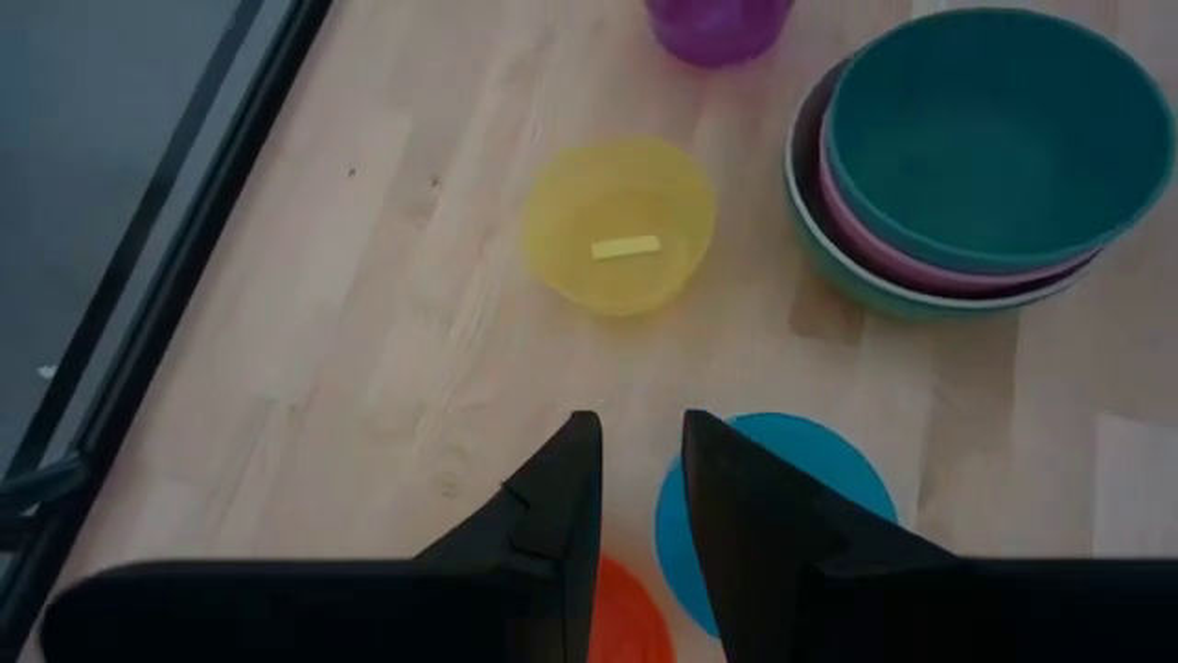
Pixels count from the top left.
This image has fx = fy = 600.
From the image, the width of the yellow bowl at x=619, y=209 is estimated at 4.6 inches.
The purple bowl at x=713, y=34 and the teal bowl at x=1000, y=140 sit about 7.8 inches from each other.
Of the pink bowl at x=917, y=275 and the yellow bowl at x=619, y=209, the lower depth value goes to the pink bowl.
